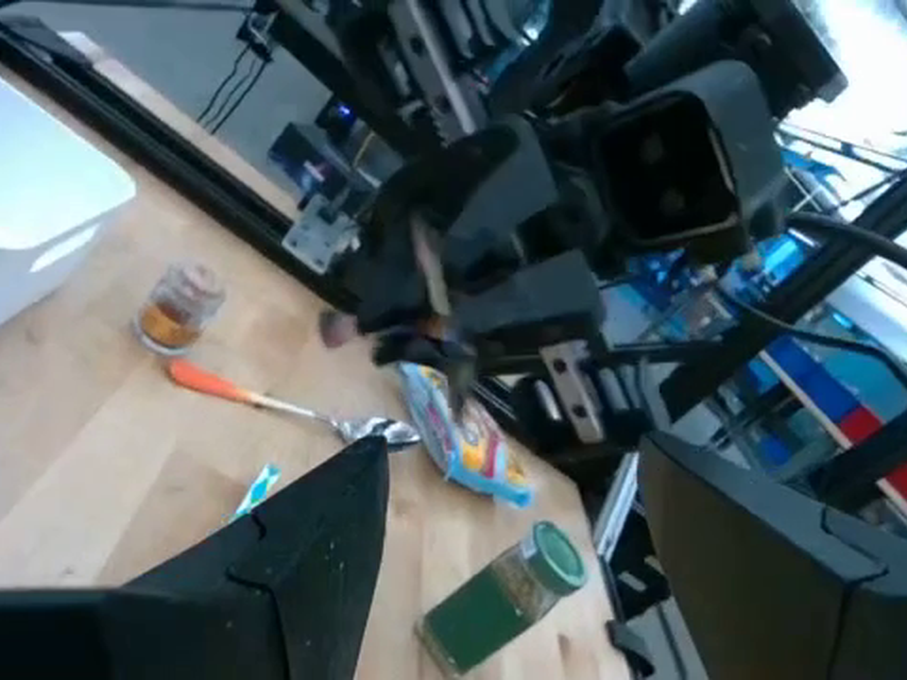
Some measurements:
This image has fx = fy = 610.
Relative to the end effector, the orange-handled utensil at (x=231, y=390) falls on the left.
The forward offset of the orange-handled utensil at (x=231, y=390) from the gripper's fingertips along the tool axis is 11 inches.
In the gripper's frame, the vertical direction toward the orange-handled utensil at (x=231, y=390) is down.
